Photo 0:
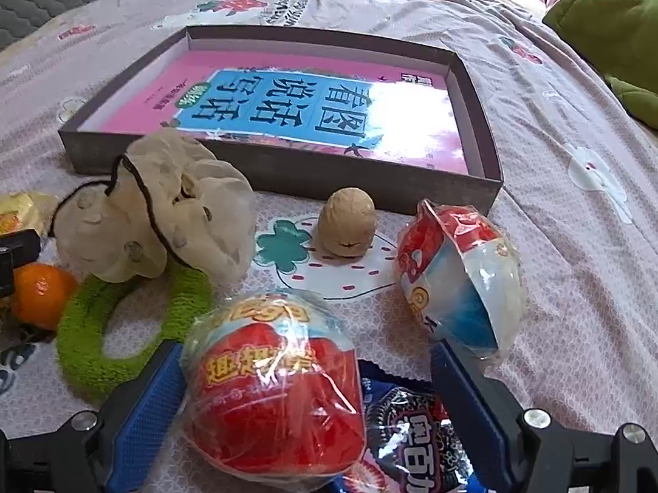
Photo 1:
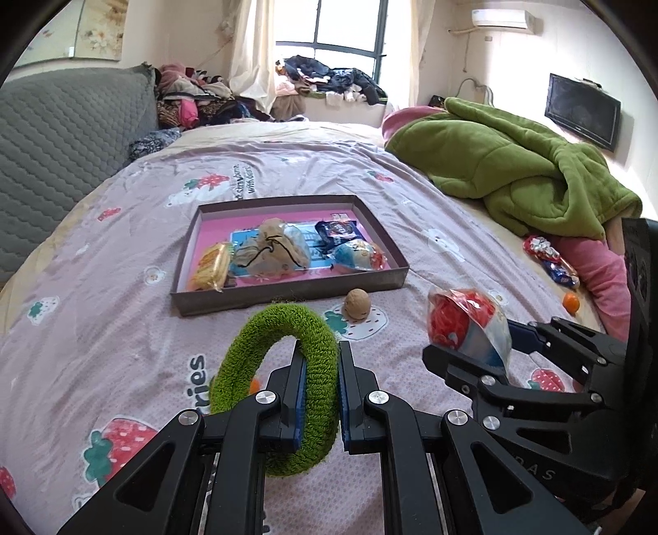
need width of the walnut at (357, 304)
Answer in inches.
Looks like 1 in.
